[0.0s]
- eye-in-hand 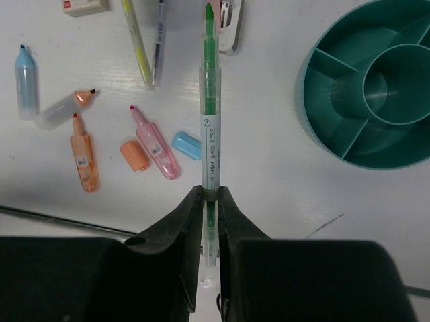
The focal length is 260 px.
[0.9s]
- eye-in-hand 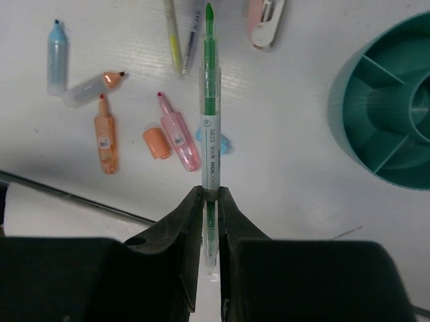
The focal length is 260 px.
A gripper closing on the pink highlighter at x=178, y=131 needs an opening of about 3.0 centimetres.
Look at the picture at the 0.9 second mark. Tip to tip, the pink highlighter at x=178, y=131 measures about 11.5 centimetres.
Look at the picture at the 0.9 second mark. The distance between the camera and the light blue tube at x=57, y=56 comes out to 36.5 centimetres.
